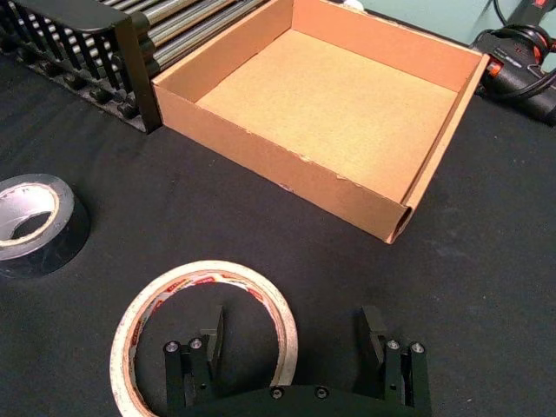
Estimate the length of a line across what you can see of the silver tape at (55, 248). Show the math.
Physical span ≈ 6.2 cm
Edges: (45, 174), (45, 274)
Span in pixels = 274 - 174 = 100 px
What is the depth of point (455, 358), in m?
0.18
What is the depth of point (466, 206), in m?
0.24
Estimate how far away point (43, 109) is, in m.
0.28
